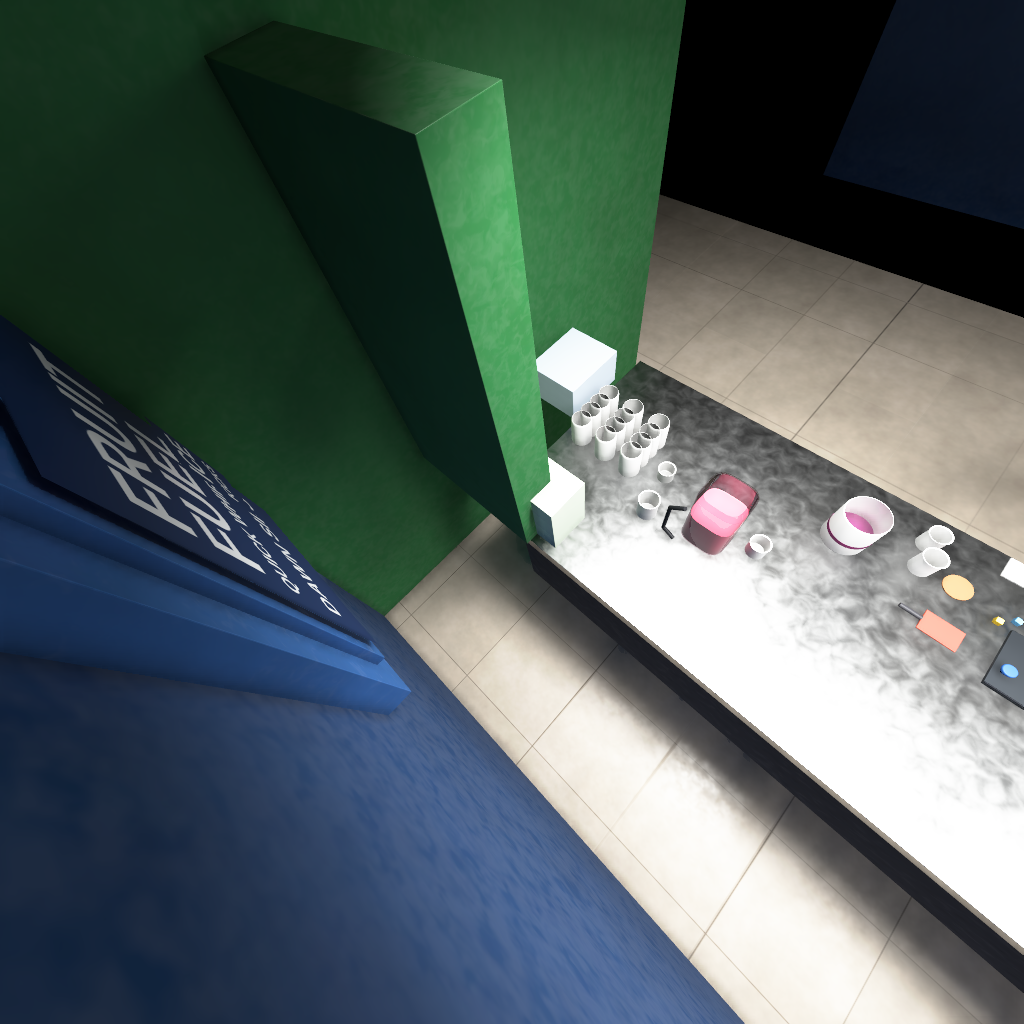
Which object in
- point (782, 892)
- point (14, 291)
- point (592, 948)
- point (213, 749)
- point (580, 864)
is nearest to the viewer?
point (213, 749)

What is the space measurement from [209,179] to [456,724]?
1863 mm

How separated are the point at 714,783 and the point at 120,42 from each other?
299.3 centimetres

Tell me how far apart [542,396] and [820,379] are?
7.201ft

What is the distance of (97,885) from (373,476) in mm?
1711

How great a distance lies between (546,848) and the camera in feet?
4.633

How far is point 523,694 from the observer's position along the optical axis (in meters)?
2.422

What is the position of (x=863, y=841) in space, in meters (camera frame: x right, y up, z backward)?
(1.366, -1.280, -1.753)

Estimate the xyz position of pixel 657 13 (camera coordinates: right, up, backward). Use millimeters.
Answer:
(516, 1768, -1600)

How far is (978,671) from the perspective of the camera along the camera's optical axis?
142.4 cm

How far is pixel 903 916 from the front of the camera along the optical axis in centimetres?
183.5

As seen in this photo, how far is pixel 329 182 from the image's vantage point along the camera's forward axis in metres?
0.880

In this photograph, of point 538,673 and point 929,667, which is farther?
point 538,673

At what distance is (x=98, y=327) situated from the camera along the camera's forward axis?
100.9 cm

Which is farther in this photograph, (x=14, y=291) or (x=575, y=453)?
(x=575, y=453)

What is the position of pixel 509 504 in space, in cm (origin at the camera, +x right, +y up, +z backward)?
(-0.9, 2.7, -160.7)

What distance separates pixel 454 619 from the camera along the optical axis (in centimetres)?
266.5

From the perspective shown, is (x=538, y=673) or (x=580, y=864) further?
(x=538, y=673)

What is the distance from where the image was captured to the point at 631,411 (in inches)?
75.28

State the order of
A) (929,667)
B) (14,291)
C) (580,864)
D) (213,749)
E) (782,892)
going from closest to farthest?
(213,749) < (14,291) < (929,667) < (580,864) < (782,892)

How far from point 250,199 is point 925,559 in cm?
232.1

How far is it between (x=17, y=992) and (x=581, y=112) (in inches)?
87.86

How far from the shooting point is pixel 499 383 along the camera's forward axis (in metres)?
1.072
